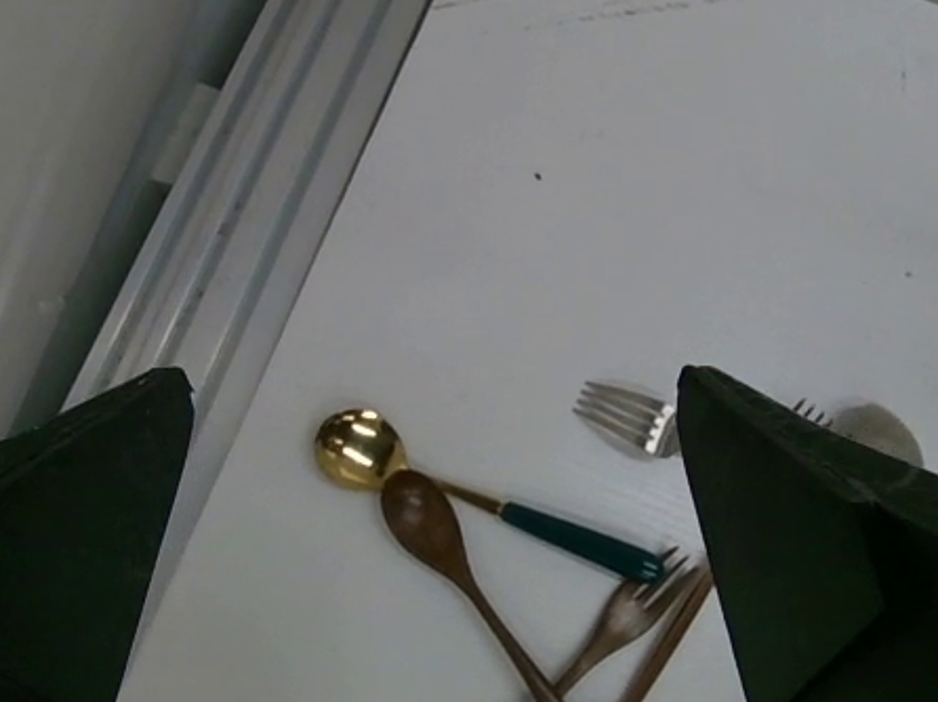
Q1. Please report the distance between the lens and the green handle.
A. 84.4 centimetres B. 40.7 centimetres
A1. B.

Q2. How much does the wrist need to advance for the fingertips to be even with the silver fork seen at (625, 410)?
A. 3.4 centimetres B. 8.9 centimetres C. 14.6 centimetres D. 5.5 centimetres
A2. C.

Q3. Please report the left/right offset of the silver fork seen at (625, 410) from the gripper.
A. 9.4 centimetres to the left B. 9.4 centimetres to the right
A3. B.

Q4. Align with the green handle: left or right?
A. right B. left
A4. A.

